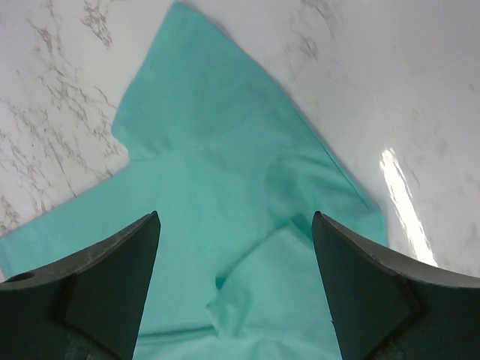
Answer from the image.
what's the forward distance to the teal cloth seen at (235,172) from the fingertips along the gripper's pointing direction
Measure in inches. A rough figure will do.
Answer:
5in
